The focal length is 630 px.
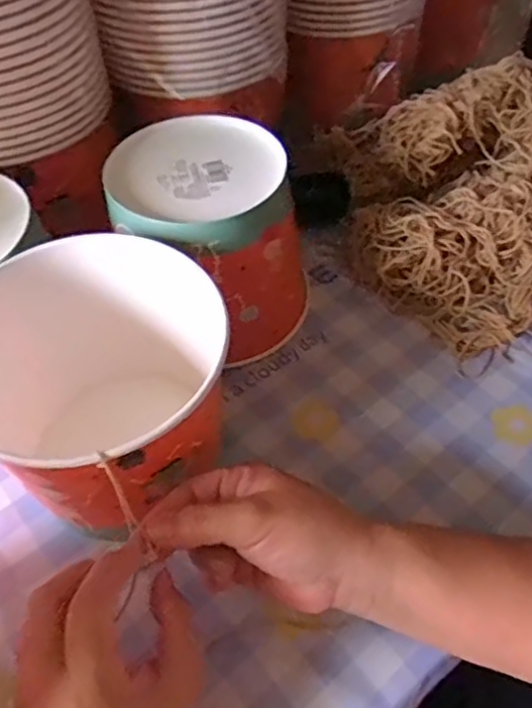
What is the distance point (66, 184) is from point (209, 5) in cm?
18.1

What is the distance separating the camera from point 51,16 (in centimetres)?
43.1

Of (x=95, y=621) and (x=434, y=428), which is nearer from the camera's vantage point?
(x=95, y=621)

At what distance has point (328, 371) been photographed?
509mm

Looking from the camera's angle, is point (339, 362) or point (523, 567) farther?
point (339, 362)

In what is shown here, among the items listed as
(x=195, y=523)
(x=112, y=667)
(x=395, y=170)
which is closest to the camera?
(x=112, y=667)

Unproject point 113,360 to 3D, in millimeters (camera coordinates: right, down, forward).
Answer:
(-110, 5, 468)

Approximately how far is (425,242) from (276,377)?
16.4cm

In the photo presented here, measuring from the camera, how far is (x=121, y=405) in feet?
1.587

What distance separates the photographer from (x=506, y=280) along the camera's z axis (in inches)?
21.23

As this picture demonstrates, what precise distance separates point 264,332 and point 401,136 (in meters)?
0.246

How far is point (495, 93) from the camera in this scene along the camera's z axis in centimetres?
61.8

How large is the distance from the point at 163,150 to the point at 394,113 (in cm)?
26.6

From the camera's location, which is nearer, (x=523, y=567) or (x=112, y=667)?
(x=112, y=667)

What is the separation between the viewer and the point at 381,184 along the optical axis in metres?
0.590

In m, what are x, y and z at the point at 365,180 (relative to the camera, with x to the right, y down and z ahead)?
(0.096, -0.164, 0.598)

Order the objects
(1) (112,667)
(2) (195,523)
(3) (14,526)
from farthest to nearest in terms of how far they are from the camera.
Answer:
(3) (14,526), (2) (195,523), (1) (112,667)

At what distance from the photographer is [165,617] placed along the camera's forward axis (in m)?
0.319

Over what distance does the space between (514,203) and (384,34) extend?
21.3 centimetres

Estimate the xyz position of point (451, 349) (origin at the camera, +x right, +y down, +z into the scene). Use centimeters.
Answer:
(15.2, -0.3, 50.9)

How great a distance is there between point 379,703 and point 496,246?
1.163ft

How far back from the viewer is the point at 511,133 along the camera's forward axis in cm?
60.1

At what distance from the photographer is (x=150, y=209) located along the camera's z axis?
44.3 cm
